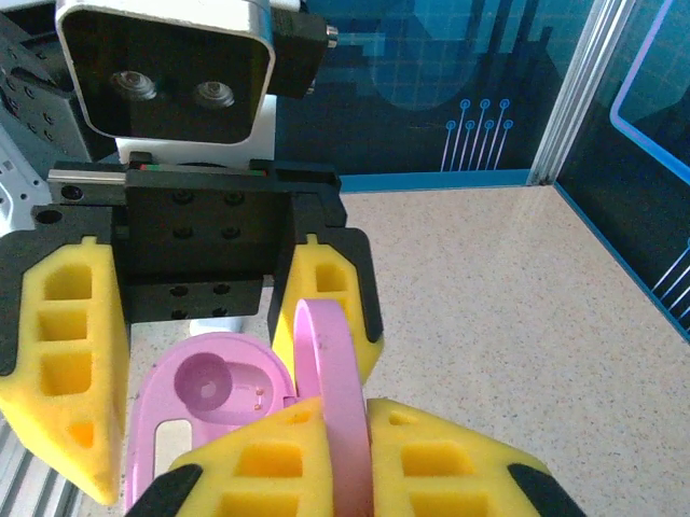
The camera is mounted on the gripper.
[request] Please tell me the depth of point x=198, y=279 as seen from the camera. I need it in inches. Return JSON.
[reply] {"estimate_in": 6.2}
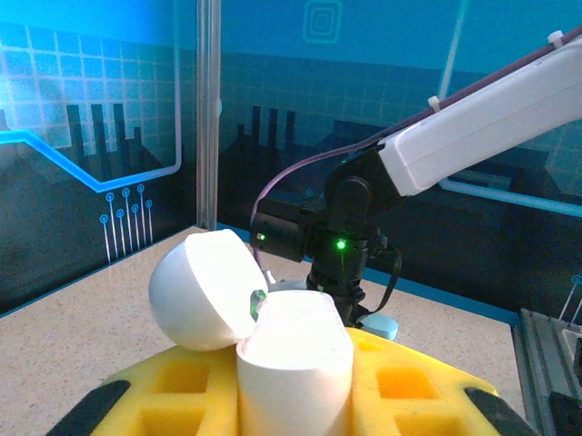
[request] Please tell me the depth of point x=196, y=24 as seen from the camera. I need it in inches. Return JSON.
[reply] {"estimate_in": 29.7}
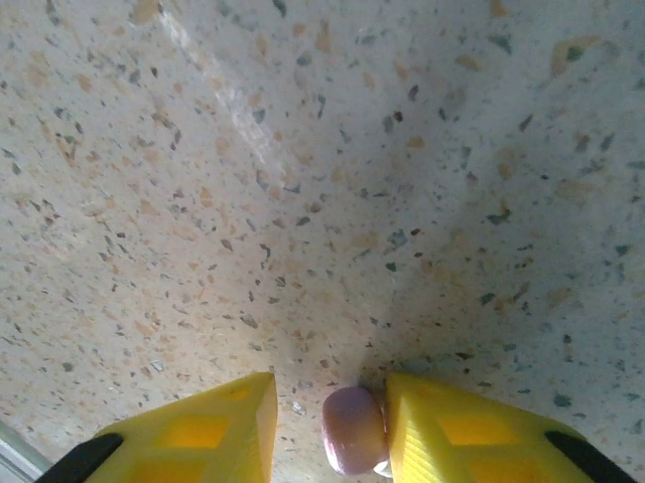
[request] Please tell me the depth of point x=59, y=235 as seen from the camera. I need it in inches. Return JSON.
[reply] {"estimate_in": 3.7}
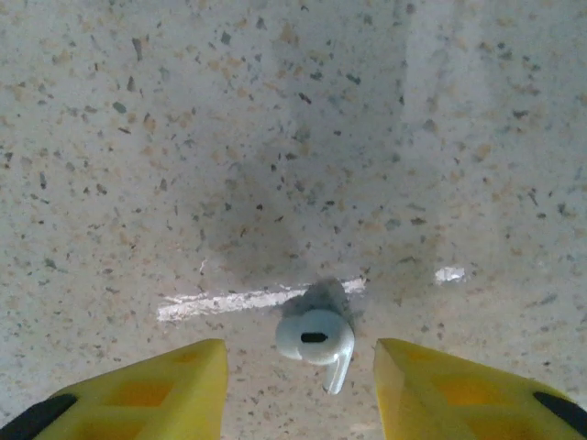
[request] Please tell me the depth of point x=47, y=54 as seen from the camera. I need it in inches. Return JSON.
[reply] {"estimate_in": 3.4}
